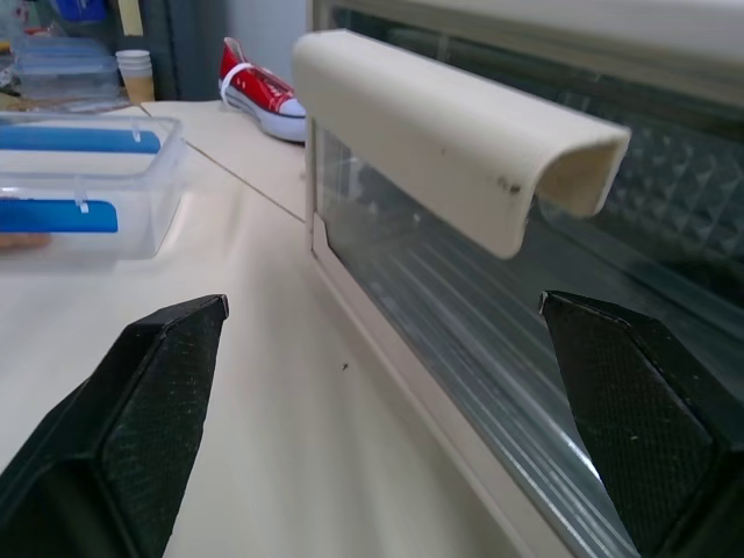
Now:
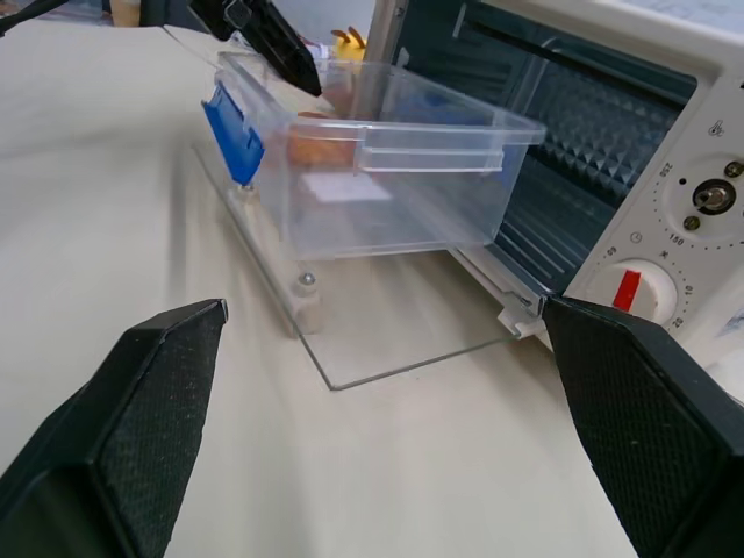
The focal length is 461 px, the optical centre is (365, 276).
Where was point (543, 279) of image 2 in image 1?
hidden
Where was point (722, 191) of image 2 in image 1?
out of view
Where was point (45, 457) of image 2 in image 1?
on the gripper
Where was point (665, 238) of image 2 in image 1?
out of view
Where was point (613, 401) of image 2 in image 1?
on the gripper
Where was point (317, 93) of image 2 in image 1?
hidden
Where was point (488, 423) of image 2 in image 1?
out of view
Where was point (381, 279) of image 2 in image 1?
[357, 511]
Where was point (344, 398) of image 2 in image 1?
out of view
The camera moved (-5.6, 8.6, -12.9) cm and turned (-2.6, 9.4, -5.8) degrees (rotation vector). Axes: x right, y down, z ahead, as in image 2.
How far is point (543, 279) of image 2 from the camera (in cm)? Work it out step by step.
Match in image 1: hidden, so can't triangulate
Depth ≈ 31.7 cm
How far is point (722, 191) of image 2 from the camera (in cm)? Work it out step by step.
Match in image 1: out of view, so can't triangulate
Depth ≈ 19.9 cm
